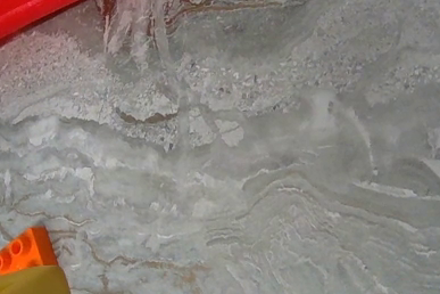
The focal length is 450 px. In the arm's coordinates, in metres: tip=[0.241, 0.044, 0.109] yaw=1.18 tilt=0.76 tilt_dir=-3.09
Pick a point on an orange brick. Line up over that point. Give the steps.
Orange brick: at (24, 248)
Spot straight below the gripper: (377, 253)
Error right in the image ≈ -0.182 m
Error up in the image ≈ 0.002 m
Image right, in the arm's axes = (cos(yaw), sin(yaw)) = (cos(1.18), sin(1.18)) = (0.381, 0.925)
Image up, in the arm's axes = (-sin(yaw), cos(yaw)) = (-0.925, 0.381)
Move = error right * image right + error up * image up = -0.182 * (0.381, 0.925) + 0.002 * (-0.925, 0.381) = (-0.071, -0.168) m
Target = tip + move = (0.241, 0.044) + (-0.071, -0.168) = (0.170, -0.124) m
Distance to move = sqrt((-0.071)^2 + (-0.168)^2) = 0.182 m
Lined up to begin with (within 0.02 m)? 0.182 >= 0.02, so no
